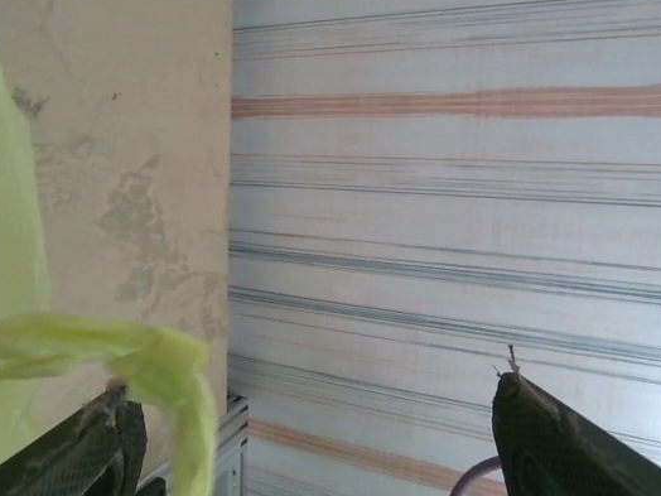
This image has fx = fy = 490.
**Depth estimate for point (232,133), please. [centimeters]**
Looks like 76.7 cm.

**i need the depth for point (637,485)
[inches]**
About 2.8 in.

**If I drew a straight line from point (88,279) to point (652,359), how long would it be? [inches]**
Roughly 25.7 in in a straight line.

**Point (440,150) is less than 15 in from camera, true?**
No.

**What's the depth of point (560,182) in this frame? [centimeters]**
Maybe 61.7 cm.

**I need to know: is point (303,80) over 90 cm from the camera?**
No.

